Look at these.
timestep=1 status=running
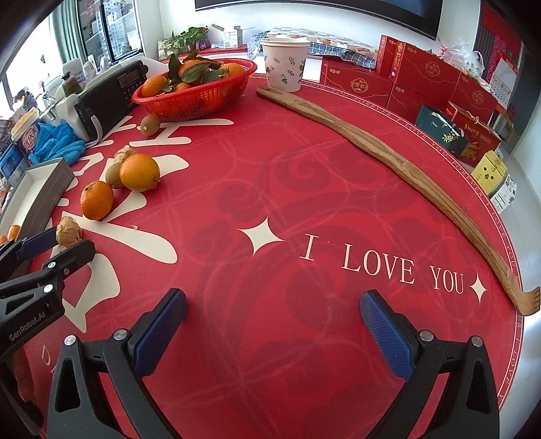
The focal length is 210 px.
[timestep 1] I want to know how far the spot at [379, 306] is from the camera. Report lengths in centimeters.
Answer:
8.8 centimeters.
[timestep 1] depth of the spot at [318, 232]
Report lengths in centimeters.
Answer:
13.5 centimeters.
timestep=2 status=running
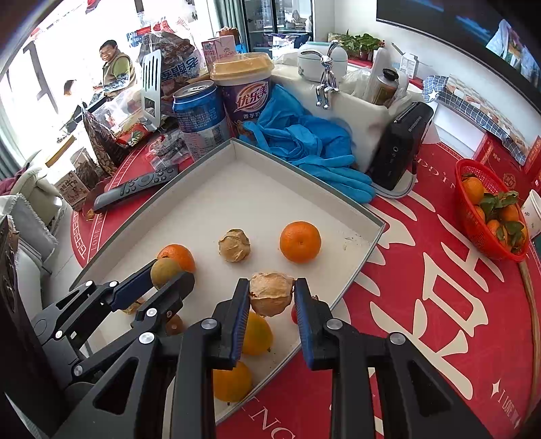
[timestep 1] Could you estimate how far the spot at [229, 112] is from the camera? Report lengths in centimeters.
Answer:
22.4 centimeters.
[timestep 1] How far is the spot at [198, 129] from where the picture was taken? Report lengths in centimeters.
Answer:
20.4 centimeters.
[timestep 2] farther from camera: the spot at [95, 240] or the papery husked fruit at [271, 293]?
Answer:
The spot at [95, 240].
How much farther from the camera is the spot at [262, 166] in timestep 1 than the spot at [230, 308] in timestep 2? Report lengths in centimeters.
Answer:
7.8 centimeters.
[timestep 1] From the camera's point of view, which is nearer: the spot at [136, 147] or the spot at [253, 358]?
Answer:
The spot at [253, 358].
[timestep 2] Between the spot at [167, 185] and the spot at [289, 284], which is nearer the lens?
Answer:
The spot at [289, 284].
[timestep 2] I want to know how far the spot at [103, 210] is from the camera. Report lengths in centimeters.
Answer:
24.2 centimeters.
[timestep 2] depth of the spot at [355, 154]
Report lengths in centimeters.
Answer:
22.4 centimeters.
